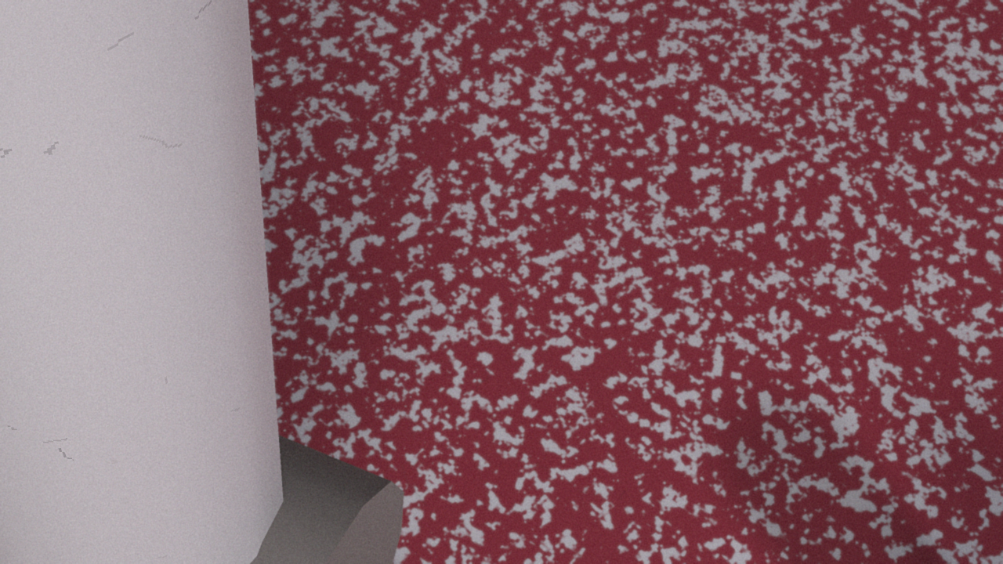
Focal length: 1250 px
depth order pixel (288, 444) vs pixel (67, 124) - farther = Pixel (288, 444)
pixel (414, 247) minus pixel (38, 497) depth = 36.6cm
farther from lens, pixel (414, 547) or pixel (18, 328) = Pixel (414, 547)
